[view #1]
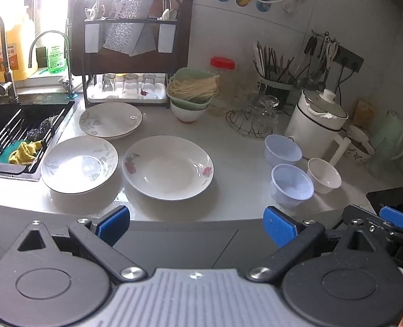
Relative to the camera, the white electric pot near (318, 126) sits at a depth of 0.577 m.
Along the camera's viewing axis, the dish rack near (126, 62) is 0.624 m out.
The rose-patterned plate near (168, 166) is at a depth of 0.514 m.
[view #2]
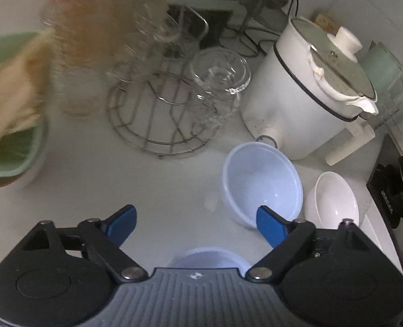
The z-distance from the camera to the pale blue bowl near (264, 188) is 0.310 m.
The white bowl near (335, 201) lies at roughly 0.329 m from the camera.
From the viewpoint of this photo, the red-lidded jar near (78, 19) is 0.193 m away.
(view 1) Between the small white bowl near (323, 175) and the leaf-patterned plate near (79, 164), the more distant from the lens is the small white bowl.
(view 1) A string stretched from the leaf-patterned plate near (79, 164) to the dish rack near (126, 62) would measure 0.371 m.
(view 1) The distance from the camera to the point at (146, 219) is 0.405 m.
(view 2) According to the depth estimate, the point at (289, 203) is 0.276 m from the camera.
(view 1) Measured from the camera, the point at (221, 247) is 0.562 m away.
